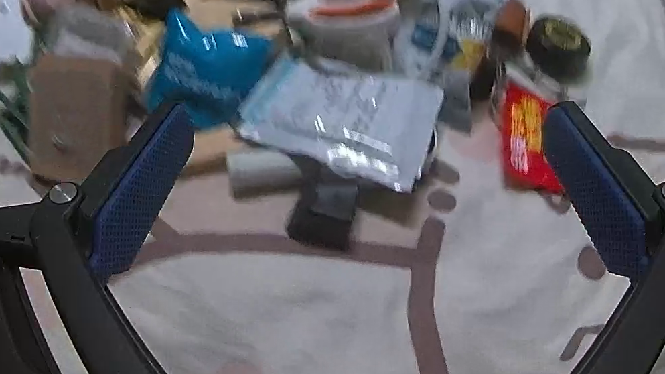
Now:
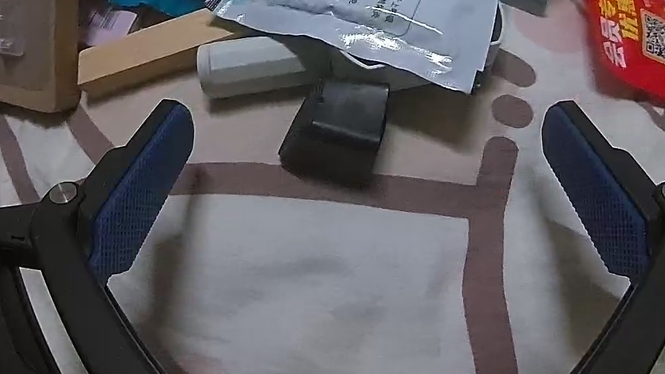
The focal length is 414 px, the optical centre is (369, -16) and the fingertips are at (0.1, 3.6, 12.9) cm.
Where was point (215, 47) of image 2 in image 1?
[240, 156]
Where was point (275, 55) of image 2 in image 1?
[282, 163]
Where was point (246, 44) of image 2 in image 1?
[262, 155]
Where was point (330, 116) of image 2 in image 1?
[319, 204]
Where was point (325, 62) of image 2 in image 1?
[316, 170]
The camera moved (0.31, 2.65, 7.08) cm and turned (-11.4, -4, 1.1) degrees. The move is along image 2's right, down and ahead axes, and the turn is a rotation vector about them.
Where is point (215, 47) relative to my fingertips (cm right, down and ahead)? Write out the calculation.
Match in image 1: (240, 156)
Lens distortion: too large to triangulate
Depth by eye ≈ 13.6 cm
Right of the camera ≈ -5.4 cm
Down from the camera ≈ 2.2 cm
From the fingertips = (right, down, depth) − fingertips = (-5.4, 2.2, 13.6) − (0.1, 3.6, 12.9) = (-5.5, -1.4, 0.7) cm
Between the fingers? no
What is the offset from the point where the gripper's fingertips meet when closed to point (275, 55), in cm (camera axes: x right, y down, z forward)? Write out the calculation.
Match in image 1: (282, 163)
Lens distortion: too large to triangulate
Depth by eye ≈ 13.6 cm
Right of the camera = (x − centre x) × depth / focal length = (275 − 369) × 13.6 / 414 = -3.1 cm
Down from the camera = (y − centre y) × depth / focal length = (55 − (-16)) × 13.6 / 414 = 2.3 cm
From the fingertips = (right, down, depth) − fingertips = (-3.1, 2.3, 13.6) − (0.1, 3.6, 12.9) = (-3.2, -1.3, 0.7) cm
Between the fingers? maybe
